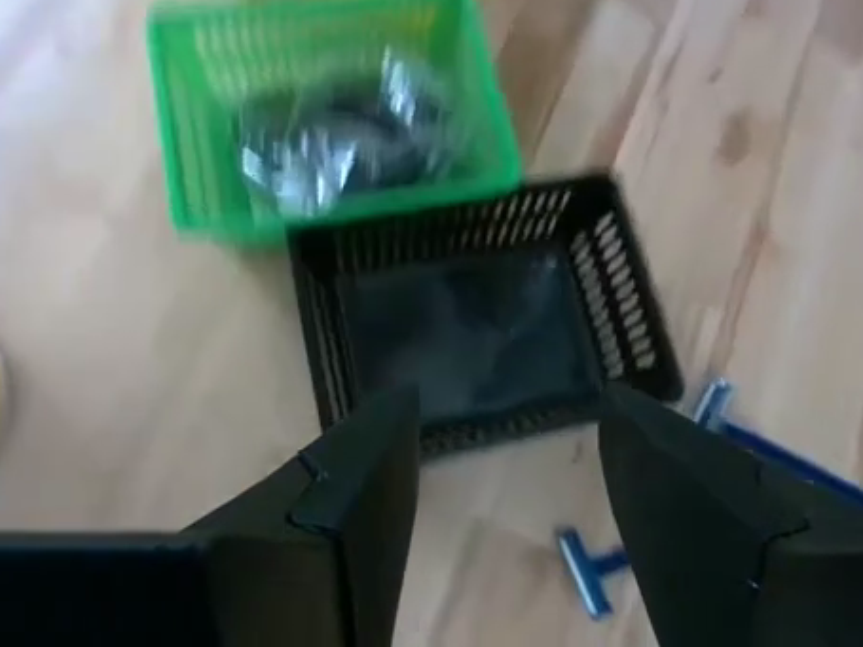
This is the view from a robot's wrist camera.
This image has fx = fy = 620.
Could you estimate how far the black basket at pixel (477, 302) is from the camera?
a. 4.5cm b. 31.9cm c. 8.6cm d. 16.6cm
b
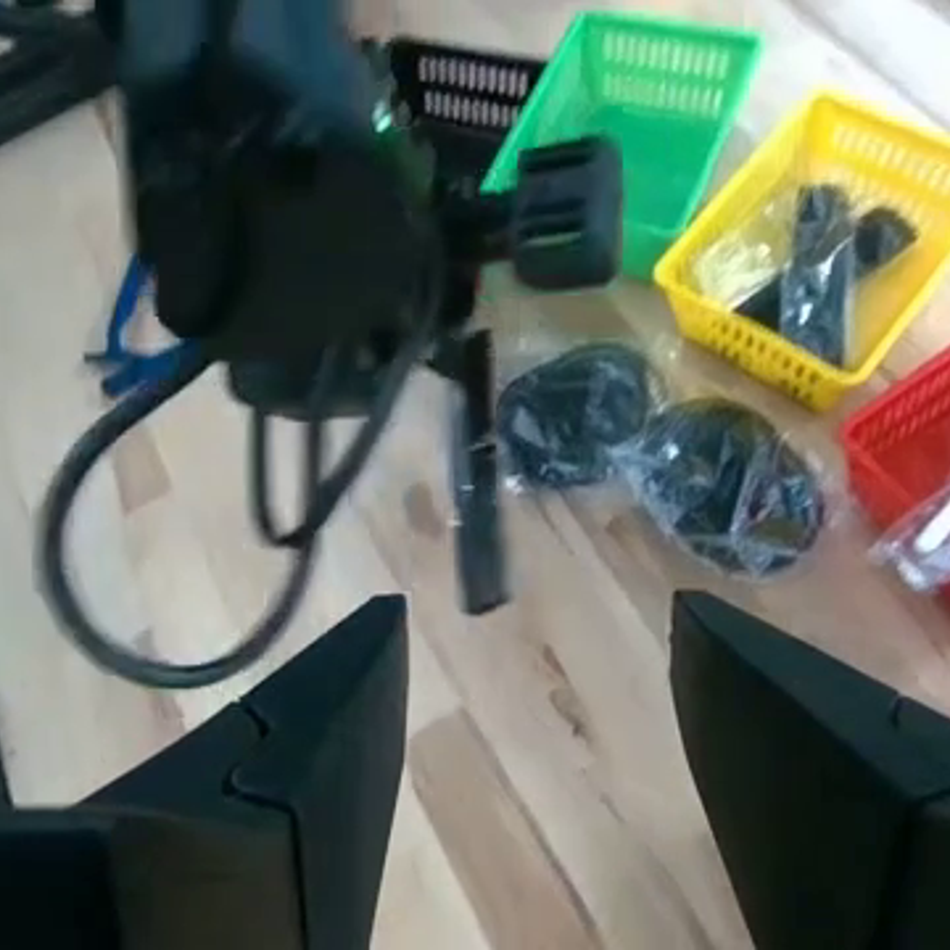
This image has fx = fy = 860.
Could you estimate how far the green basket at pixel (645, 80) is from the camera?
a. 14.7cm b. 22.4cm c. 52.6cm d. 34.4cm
c
